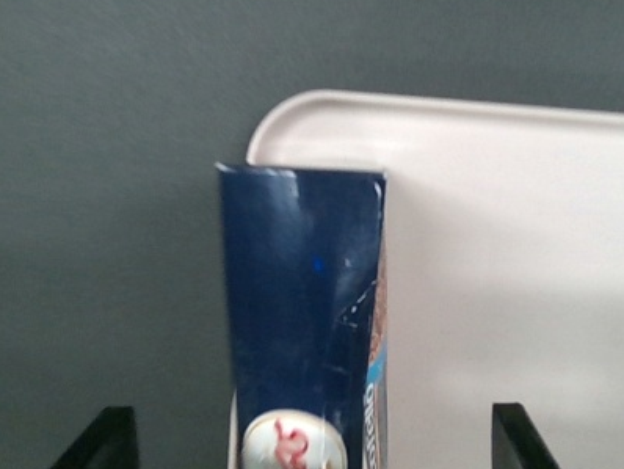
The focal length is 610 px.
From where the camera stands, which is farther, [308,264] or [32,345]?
[32,345]

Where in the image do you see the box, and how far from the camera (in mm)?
(306, 344), 167 mm

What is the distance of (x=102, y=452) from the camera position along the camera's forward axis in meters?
0.135

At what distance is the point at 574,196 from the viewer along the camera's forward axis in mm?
207

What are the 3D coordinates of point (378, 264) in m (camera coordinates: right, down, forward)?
(0.018, 0.008, 0.167)

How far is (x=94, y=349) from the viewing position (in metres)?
0.258

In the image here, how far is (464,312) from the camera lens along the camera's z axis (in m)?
0.213

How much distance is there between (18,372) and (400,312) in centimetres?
16.4

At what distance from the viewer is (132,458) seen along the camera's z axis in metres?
0.152

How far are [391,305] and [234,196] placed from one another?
7.5 cm

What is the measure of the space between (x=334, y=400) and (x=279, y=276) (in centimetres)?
3.7

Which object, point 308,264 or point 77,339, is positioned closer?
point 308,264

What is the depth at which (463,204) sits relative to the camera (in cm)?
20.9

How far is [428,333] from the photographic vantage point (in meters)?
0.215

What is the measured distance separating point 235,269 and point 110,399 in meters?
0.123

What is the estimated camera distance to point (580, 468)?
0.734ft

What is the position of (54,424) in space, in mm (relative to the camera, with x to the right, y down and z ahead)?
(-107, 79, 264)

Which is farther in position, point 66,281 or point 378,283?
point 66,281
